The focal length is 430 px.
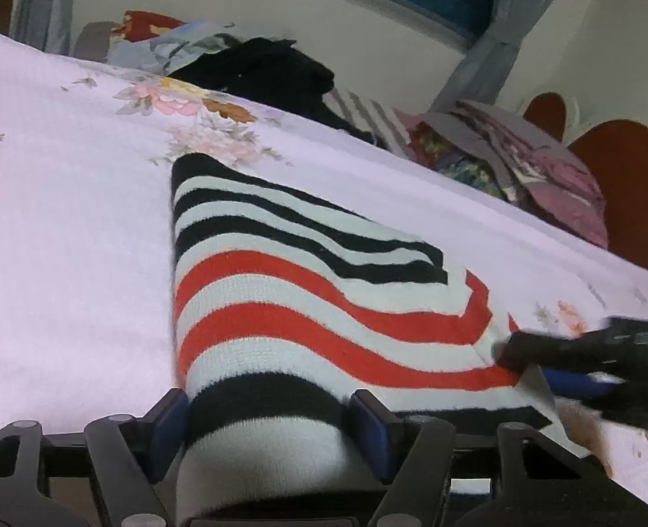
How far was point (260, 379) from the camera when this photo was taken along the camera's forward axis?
139mm

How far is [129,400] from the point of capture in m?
0.168

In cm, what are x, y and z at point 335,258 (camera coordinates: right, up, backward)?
(0.6, 0.3, -25.0)

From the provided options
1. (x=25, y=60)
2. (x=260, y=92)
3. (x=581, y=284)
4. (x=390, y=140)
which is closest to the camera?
(x=25, y=60)

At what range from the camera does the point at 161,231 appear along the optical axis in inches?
9.87

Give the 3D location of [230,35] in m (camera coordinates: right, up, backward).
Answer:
(-0.251, 0.663, -1.115)

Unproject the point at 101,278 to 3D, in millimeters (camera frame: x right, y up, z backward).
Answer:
(-115, -7, -205)

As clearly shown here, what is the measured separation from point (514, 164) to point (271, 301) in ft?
3.945

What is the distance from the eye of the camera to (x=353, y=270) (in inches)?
9.84

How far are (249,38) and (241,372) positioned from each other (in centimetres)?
125.7

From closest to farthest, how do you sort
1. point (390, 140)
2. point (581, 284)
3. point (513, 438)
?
point (513, 438) → point (581, 284) → point (390, 140)

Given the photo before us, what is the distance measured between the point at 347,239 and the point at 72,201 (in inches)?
6.82

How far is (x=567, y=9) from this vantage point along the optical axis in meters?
1.627

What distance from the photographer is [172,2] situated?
54.50 inches

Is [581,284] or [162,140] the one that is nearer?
[162,140]

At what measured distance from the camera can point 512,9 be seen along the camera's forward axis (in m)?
1.565

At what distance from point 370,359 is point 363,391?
4.5 cm

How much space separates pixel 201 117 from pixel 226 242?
22.7 cm

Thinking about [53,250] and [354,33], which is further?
[354,33]

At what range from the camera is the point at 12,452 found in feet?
0.236

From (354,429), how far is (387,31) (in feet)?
6.170

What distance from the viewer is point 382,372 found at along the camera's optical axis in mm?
186

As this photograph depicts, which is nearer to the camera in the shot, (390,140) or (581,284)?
(581,284)
